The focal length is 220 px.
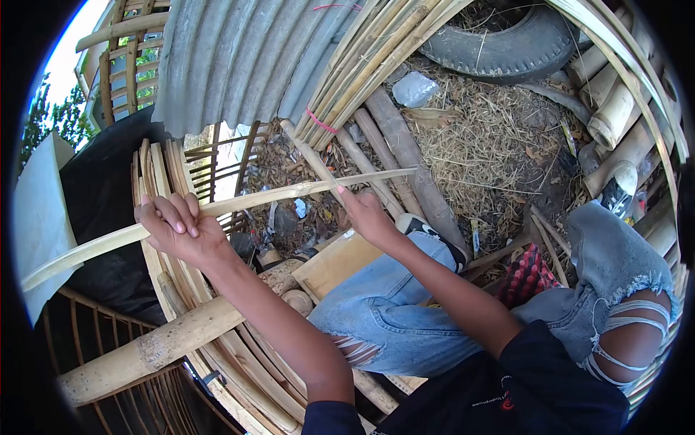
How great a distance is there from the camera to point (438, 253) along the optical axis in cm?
56.6

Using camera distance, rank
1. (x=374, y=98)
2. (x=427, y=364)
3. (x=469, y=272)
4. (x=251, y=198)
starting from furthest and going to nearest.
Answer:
(x=469, y=272) → (x=374, y=98) → (x=427, y=364) → (x=251, y=198)

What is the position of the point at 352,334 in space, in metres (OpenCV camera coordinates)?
(-0.005, 0.197, 0.327)

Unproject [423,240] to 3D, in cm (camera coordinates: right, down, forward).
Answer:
(19.1, 7.4, 60.4)

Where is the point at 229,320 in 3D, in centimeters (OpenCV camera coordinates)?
(-29.3, 24.7, 41.1)

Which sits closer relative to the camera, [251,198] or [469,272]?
[251,198]

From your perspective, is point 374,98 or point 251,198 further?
point 374,98

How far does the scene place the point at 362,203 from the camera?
0.365 m

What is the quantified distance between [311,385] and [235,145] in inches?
159.24

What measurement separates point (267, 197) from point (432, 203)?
0.512 metres

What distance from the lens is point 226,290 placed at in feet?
0.706

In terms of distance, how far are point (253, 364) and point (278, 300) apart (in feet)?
1.397

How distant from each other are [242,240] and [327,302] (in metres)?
1.864

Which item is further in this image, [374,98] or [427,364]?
[374,98]

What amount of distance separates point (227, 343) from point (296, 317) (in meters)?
0.411

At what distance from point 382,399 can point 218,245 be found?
71.2 centimetres

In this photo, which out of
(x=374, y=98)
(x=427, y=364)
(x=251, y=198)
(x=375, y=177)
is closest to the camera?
(x=251, y=198)

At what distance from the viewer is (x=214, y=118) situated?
66.0cm

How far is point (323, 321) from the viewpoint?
1.104 ft

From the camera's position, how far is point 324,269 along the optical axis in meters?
0.630

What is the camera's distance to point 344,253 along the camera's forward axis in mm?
701

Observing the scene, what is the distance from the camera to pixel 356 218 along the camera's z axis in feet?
1.176

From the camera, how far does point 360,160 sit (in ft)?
2.668
